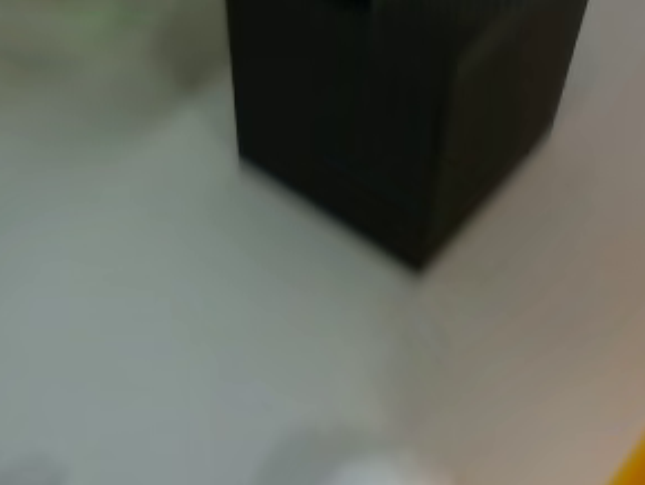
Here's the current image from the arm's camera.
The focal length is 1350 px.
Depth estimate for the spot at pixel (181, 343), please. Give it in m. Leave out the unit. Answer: 0.398
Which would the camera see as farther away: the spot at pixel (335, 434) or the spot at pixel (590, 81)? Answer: spot at pixel (590, 81)
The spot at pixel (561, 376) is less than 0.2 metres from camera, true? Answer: No
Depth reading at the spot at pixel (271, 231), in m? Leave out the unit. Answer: 0.419
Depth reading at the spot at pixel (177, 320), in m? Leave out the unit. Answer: 0.402
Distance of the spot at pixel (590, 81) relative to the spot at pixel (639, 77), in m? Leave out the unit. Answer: 0.016
